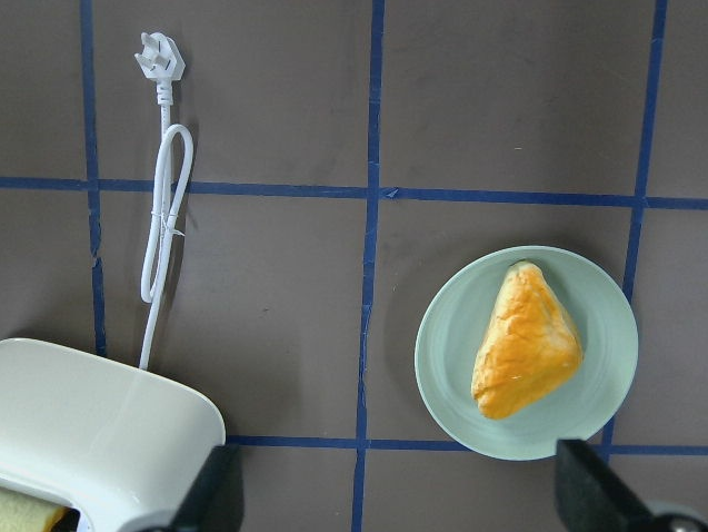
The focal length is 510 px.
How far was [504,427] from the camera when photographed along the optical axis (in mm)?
482

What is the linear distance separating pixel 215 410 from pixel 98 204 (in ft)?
0.688

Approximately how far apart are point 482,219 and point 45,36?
1.326 feet

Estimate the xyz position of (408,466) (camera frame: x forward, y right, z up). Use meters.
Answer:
(0.502, 0.053, -0.196)

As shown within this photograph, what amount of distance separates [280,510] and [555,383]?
11.45 inches

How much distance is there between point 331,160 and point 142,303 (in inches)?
8.50

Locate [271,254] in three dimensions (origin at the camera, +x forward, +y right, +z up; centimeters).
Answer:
(46.4, -7.4, 1.1)

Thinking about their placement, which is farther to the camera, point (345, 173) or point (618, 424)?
point (618, 424)

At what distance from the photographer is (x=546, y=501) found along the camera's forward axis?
509 millimetres

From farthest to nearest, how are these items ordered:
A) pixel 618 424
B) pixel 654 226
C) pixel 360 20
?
pixel 618 424, pixel 654 226, pixel 360 20

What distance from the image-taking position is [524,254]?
44.5 cm

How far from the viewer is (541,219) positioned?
1.500 ft

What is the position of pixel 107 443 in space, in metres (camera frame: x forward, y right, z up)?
(0.362, -0.173, -0.124)

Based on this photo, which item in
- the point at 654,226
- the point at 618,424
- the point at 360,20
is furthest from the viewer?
the point at 618,424

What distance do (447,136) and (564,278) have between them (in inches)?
6.42

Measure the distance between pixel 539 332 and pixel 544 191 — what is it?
0.124 m

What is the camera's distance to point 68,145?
17.60 inches

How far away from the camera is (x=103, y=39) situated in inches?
16.93

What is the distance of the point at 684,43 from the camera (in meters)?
0.428

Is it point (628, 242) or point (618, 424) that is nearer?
point (628, 242)

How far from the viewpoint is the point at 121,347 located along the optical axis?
48.0cm

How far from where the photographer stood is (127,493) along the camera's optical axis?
334 millimetres

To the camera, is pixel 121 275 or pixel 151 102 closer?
pixel 151 102
